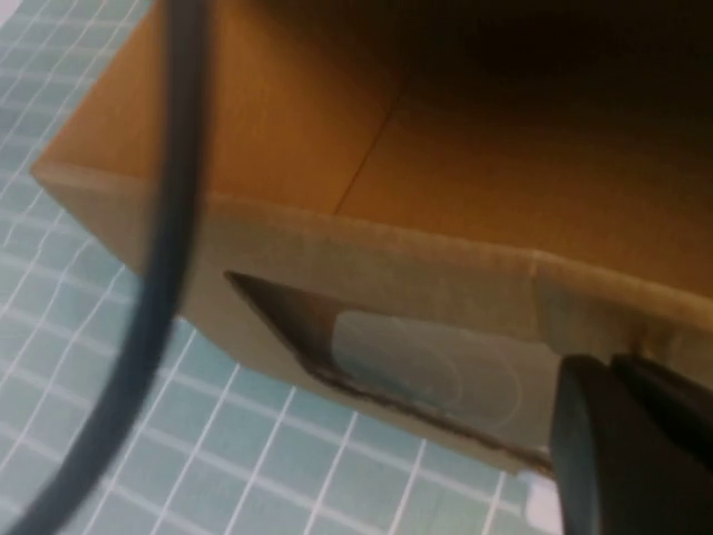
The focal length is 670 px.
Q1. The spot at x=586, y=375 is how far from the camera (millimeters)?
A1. 104 millimeters

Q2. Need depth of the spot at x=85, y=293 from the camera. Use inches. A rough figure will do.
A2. 22 inches

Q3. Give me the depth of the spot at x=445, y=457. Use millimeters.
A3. 387 millimeters

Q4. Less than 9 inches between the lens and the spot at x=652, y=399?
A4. yes

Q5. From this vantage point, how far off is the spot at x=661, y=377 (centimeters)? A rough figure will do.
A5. 10 centimeters

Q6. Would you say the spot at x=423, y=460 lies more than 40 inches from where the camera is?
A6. no

